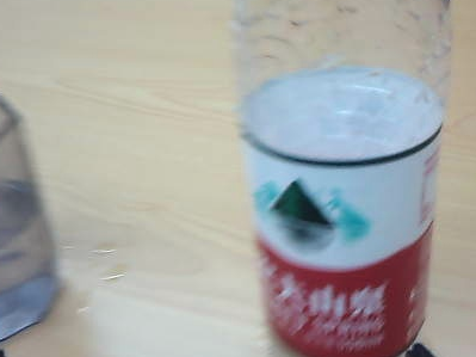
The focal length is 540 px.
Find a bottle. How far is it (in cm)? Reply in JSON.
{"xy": [365, 111], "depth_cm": 13.8}
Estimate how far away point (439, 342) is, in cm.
24.8
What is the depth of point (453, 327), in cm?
25.4
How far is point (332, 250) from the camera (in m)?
0.162
